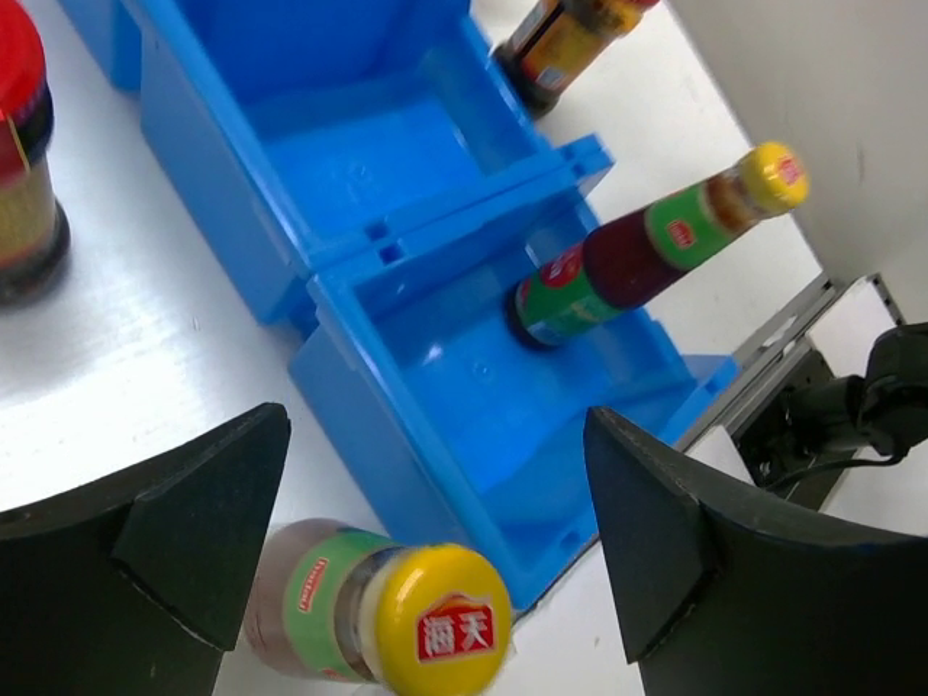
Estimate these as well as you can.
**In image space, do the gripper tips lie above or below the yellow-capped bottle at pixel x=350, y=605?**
above

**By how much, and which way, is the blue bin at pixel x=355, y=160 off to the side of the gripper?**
6.1 centimetres left

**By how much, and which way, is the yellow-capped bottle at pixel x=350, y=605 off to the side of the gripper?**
1.9 centimetres left

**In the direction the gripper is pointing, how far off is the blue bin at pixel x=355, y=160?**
25.3 centimetres

